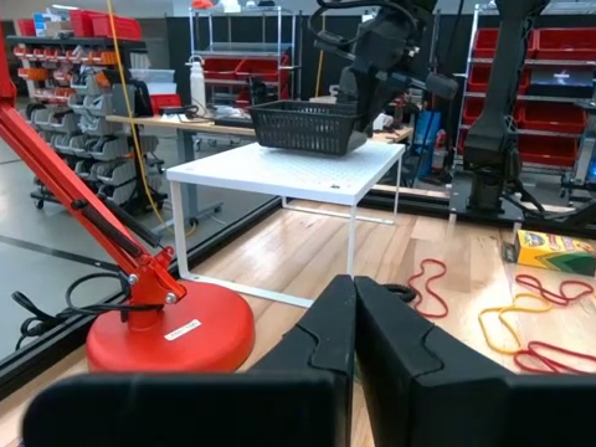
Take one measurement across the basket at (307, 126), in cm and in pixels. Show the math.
Physical span ~ 12.5 cm
Edges: (254, 123), (353, 130)
Span in the image = sqrt((353 - 254)**2 + (130 - 123)**2) = 99 px
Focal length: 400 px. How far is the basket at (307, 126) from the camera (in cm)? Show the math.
Distance from the camera = focal length * physical span / span in the image = 400 * 12.5 / 99 = 50.5 cm
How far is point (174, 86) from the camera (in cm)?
257.8
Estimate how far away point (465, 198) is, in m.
0.772
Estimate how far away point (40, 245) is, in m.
2.408
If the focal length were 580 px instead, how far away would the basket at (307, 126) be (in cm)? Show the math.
Distance from the camera = focal length * physical span / span in the image = 580 * 12.5 / 99 = 73.2 cm
